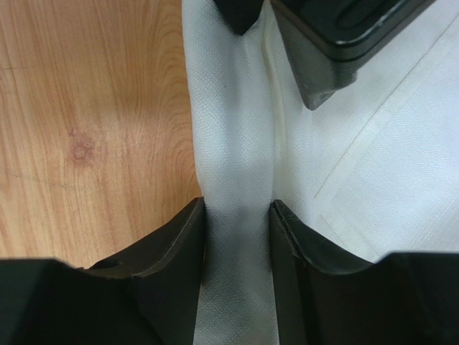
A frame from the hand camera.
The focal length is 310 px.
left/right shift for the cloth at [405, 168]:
right 0.095 m
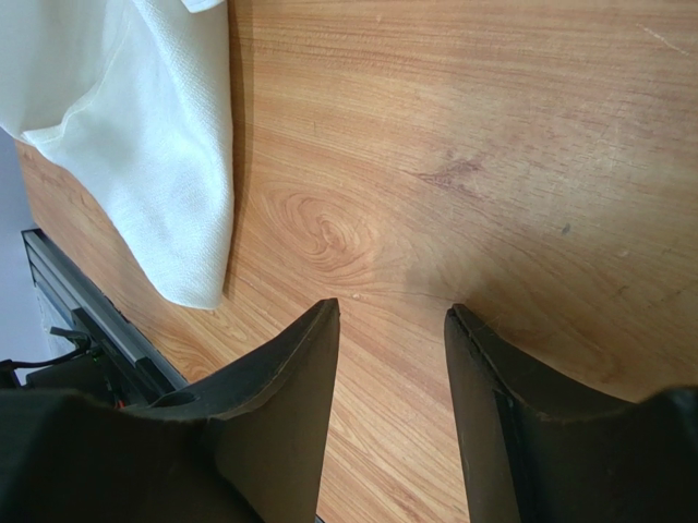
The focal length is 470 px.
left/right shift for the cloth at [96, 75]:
left 0.184 m
